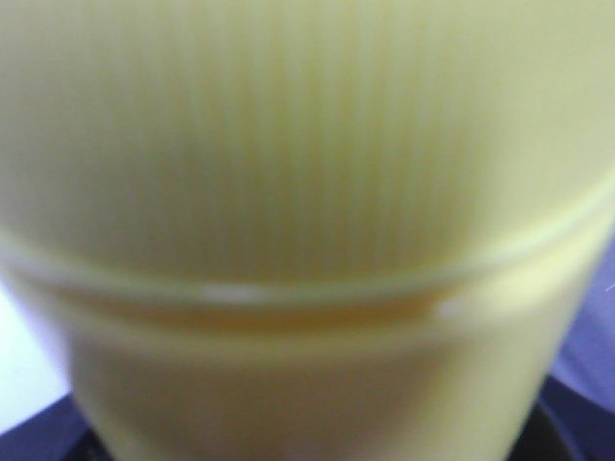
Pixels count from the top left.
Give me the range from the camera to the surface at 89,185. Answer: 12.1 centimetres
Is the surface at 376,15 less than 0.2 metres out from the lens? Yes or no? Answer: yes
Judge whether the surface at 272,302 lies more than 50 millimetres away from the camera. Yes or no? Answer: yes
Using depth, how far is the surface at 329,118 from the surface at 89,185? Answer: 6.2 centimetres
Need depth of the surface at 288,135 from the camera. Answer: 11.1 centimetres
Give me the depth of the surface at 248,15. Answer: 10.4 centimetres
